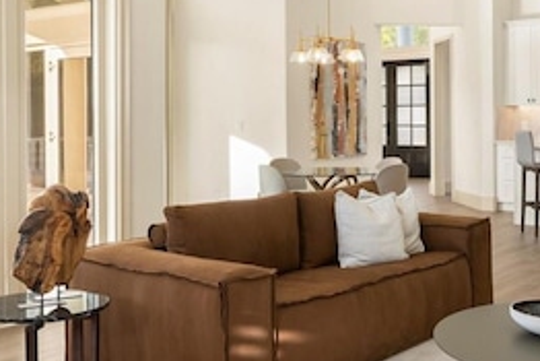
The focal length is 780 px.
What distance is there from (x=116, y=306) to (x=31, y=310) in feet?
1.71

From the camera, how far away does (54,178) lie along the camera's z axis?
5.04 meters

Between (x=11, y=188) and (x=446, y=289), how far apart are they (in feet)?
8.55

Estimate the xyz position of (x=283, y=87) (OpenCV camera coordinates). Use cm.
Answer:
(16, -106, 881)

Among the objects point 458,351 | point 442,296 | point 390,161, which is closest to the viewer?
point 458,351

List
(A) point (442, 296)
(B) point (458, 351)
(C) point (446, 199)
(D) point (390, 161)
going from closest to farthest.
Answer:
(B) point (458, 351)
(A) point (442, 296)
(D) point (390, 161)
(C) point (446, 199)

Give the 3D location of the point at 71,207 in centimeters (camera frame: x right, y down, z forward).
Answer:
(-76, 10, 304)

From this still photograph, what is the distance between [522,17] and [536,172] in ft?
9.73

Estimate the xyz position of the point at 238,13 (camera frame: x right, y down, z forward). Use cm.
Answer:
(-36, -192, 881)

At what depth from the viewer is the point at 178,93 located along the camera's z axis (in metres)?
8.82

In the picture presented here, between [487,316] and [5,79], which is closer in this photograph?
[487,316]

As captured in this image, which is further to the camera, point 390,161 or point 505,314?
point 390,161

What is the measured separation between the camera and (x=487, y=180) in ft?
33.1

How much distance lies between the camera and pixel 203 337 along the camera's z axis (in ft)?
10.3

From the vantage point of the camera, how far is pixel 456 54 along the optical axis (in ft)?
35.0

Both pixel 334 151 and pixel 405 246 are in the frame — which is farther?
pixel 334 151

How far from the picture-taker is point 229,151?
29.2 feet

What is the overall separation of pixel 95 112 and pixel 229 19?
13.0ft

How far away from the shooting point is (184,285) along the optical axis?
320 centimetres

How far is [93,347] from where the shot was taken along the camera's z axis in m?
3.14

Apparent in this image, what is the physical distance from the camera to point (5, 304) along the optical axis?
10.4 feet

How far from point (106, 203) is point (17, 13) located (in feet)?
4.42

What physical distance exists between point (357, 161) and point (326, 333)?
6105 millimetres
